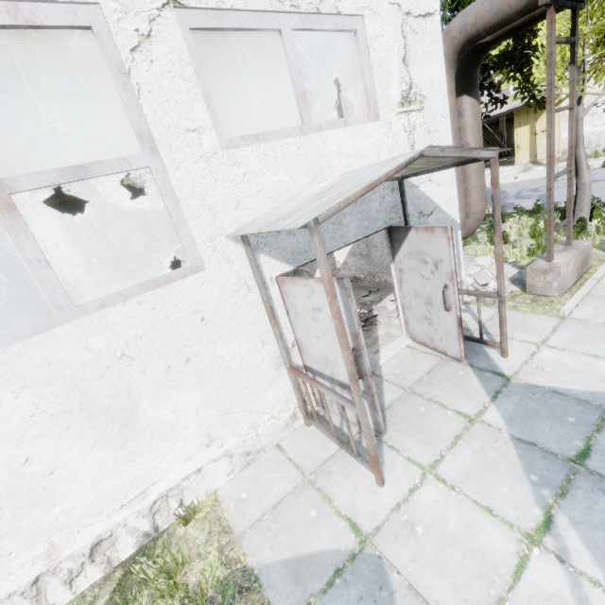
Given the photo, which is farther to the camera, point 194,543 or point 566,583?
point 194,543

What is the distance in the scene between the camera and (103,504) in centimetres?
323

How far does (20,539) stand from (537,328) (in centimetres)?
733

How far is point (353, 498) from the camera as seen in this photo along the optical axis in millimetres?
3354

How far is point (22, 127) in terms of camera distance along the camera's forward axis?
28.3 ft

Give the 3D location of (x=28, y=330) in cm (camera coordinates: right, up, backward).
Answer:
(-247, -25, -273)

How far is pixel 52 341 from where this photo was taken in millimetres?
2803

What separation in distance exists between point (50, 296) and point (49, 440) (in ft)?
4.53

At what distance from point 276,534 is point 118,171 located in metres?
4.05

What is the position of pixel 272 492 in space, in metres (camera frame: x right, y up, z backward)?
(-0.36, -2.32, -3.70)

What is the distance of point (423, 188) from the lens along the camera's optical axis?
5.43m

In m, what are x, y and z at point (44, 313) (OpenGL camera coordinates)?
(-13.34, -0.56, -15.66)

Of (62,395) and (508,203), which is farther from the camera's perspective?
(508,203)

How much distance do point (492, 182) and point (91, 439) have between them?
550cm

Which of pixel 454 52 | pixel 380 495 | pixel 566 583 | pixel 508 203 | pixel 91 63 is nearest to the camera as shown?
pixel 566 583

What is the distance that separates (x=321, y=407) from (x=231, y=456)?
147 centimetres

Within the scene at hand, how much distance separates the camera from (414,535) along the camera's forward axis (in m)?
2.86

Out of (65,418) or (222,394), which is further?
(222,394)

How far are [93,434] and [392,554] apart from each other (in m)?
3.13

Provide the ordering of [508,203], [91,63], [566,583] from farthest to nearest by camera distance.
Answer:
1. [508,203]
2. [91,63]
3. [566,583]

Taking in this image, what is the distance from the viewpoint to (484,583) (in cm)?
242

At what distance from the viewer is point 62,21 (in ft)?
8.43

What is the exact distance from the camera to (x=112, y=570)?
335cm
